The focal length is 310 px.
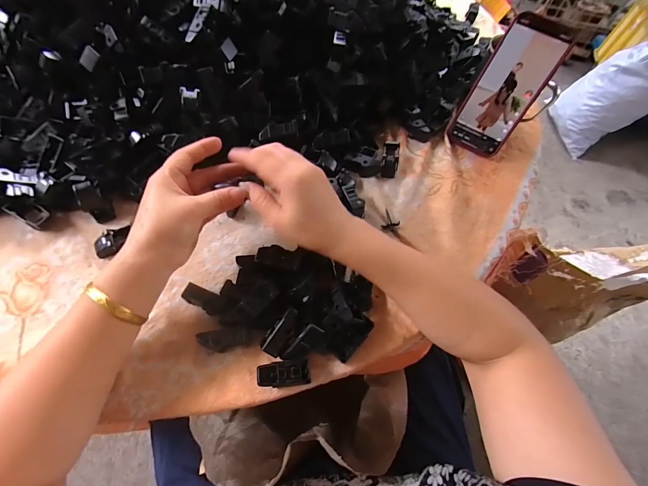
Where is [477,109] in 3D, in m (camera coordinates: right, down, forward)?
(0.202, -0.176, 0.427)

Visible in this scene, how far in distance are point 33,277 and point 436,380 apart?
0.56 metres

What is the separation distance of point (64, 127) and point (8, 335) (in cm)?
23.3

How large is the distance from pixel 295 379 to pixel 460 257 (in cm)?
23.6

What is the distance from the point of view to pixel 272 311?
30.5cm

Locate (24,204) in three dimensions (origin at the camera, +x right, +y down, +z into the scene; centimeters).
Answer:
(-33.0, -4.2, 33.3)

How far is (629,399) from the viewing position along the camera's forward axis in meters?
1.09

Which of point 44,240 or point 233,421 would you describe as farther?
point 233,421

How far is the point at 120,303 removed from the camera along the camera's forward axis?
0.793 ft

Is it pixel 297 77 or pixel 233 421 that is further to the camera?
pixel 233 421

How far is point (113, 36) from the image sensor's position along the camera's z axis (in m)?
0.35

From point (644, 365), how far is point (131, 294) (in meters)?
1.53

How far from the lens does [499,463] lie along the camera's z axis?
26.5cm

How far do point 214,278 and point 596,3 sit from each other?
178.0cm

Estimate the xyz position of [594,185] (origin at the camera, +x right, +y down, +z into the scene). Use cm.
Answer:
(93.1, -19.6, 111.8)

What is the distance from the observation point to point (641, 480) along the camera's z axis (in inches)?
41.47

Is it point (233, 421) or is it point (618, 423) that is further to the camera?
point (618, 423)

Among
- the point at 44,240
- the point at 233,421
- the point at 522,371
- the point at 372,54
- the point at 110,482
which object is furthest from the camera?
the point at 110,482

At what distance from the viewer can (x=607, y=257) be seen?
67.4 centimetres

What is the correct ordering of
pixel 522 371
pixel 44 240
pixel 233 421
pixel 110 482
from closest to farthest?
pixel 522 371 < pixel 44 240 < pixel 233 421 < pixel 110 482

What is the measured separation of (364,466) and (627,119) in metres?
1.26

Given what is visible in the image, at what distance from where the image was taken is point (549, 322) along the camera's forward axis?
0.74 metres

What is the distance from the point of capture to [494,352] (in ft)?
0.96
